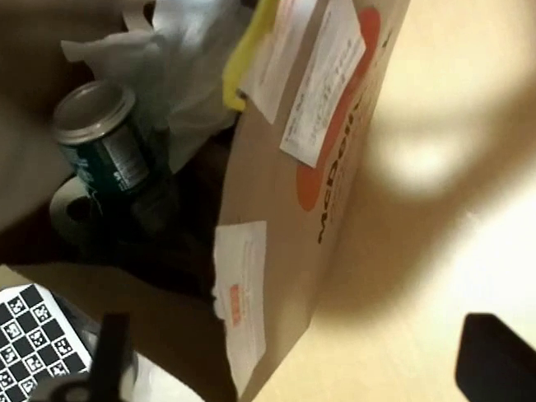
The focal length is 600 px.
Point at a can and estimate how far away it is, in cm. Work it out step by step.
Location: (104, 134)
Opposite edges: (81, 86), (150, 235)
Size in pixels = √((150 − 81)² + (235 − 86)²) = 164 px
True size ≈ 10.2 cm
Distance from the camera = focal length × true size ÷ size in pixels = 600 × 10.2 ÷ 164 = 37.3 cm
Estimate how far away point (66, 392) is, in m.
0.116
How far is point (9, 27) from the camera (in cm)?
29.2
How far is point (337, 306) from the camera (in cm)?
59.4
